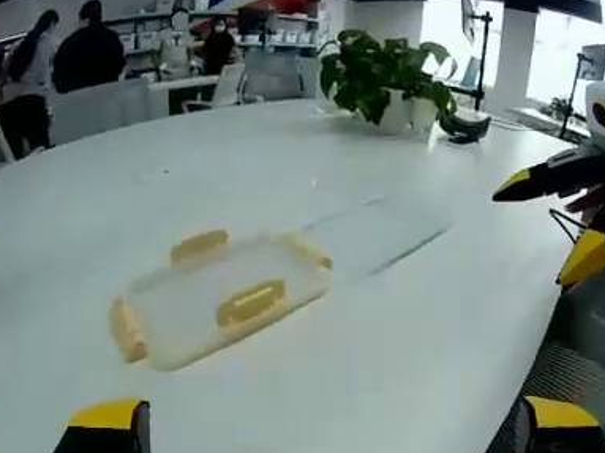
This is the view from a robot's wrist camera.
Query: depth of the spot at pixel (114, 362)
Result: About 21.1 cm
Query: Out of the spot at pixel (561, 82) and the spot at pixel (446, 306), which is closer in?
Result: The spot at pixel (446, 306)
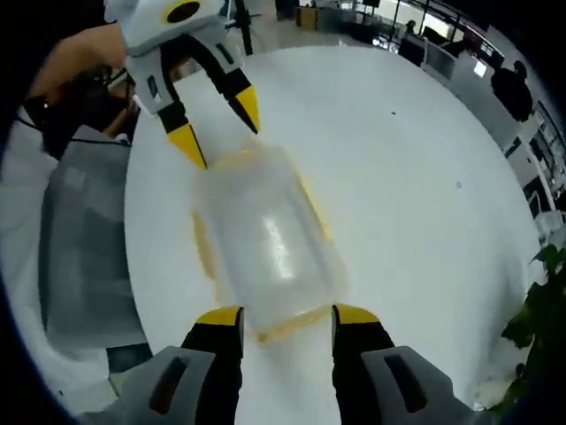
Query: depth of the spot at pixel (256, 350)
Result: About 17.8 cm
Query: Out of the spot at pixel (231, 257) and the spot at pixel (203, 84), which is closer in?
Result: The spot at pixel (231, 257)
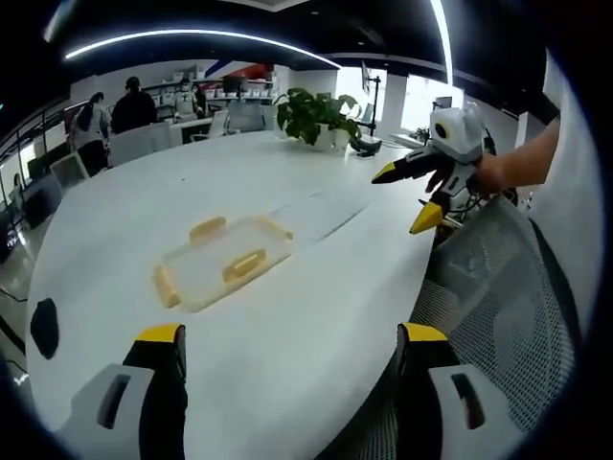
Query: depth of the spot at pixel (415, 240)
Result: About 34.5 cm
Query: Out of the spot at pixel (453, 285) and the spot at pixel (252, 326), which is closer in?
Result: The spot at pixel (252, 326)
